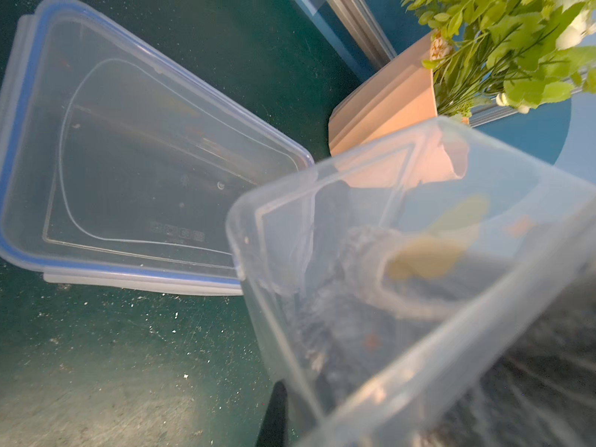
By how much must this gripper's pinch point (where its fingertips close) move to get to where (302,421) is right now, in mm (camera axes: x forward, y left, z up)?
(-13, -2, -4)

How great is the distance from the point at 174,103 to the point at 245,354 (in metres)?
0.280

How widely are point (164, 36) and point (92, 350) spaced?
29.2 cm

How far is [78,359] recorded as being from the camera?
19.5 centimetres

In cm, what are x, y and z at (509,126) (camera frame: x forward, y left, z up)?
(57.4, -46.6, 19.9)

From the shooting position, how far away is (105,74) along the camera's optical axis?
23.3cm

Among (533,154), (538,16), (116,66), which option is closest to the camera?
(116,66)

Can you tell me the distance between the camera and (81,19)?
226 mm

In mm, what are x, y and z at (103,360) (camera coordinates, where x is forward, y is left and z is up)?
(206, 167, -110)

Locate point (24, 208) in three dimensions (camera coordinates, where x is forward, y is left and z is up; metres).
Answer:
(0.185, 0.204, 0.011)

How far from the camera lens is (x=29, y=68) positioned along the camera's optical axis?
19.8 centimetres

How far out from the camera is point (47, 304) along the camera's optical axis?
0.187m

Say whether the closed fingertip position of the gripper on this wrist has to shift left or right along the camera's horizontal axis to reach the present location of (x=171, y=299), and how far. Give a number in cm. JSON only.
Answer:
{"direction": "left", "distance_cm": 12.8}

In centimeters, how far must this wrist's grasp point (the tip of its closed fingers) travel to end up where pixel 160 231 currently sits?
21.4

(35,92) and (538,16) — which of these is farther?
(538,16)

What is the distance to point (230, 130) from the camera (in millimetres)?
317

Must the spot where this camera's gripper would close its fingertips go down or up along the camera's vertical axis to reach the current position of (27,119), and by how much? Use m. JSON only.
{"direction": "up", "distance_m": 0.131}

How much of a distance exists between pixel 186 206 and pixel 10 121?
0.133 metres

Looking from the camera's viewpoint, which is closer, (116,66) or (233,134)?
(116,66)

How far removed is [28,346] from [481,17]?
539 millimetres

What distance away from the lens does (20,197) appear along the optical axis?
0.185m

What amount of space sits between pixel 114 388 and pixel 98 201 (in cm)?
15.3

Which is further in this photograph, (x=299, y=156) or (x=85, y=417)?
(x=299, y=156)

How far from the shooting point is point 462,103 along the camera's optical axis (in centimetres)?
37.0

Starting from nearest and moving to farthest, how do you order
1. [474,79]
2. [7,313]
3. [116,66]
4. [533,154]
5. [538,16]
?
[7,313] → [116,66] → [538,16] → [474,79] → [533,154]

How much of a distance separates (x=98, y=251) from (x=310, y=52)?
41.8cm

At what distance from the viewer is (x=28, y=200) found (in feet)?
0.614
